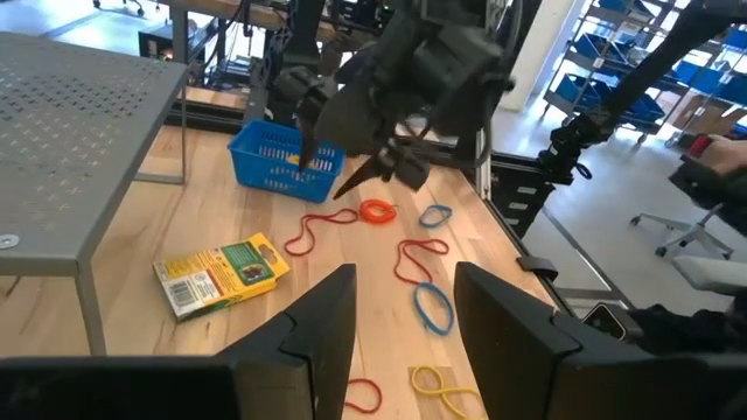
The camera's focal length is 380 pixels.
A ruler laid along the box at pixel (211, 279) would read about 11.4 centimeters.
